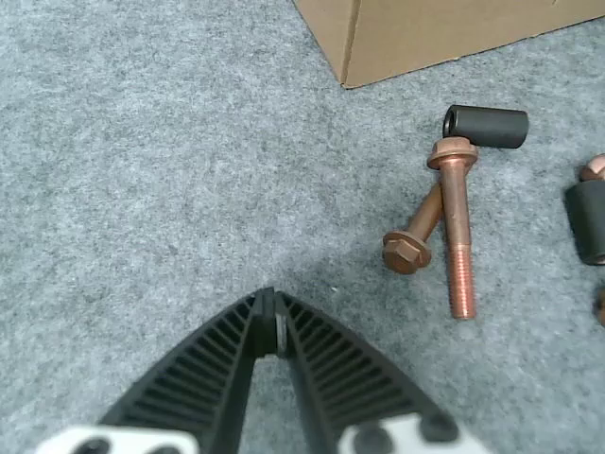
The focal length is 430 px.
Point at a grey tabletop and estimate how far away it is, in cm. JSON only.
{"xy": [142, 170], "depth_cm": 19.6}
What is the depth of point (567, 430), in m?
0.159
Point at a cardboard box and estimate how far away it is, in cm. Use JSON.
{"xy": [425, 38], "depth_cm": 19.8}
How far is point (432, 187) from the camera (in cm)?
19.4
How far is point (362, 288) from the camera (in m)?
0.178
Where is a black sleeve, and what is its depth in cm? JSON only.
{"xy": [486, 127], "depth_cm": 19.8}
